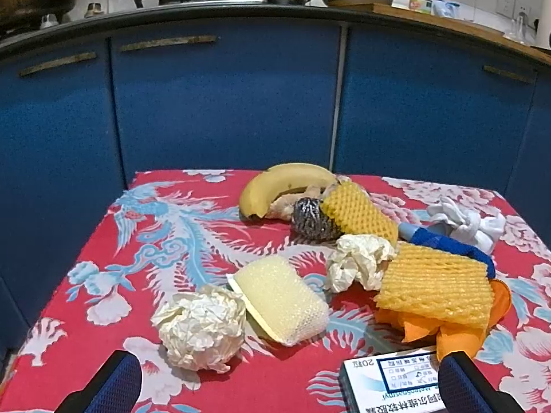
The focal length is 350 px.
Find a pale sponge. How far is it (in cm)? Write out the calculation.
Pixel: (280, 299)
Opposite edges: (255, 321), (305, 281)
Apparent span = √((305 - 255)² + (321 - 281)²) = 64 px
True span ≈ 5.0 cm
Depth = focal length × true span / apparent span = 350 × 5.0 / 64 = 27.3 cm
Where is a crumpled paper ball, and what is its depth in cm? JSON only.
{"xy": [198, 329], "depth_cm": 20.2}
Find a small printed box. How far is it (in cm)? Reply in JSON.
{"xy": [395, 389], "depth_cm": 20.1}
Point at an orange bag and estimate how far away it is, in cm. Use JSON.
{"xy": [459, 332], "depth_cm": 20.9}
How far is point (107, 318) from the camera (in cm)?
25.9
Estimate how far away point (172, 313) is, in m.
0.217
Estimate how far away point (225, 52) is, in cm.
48.9
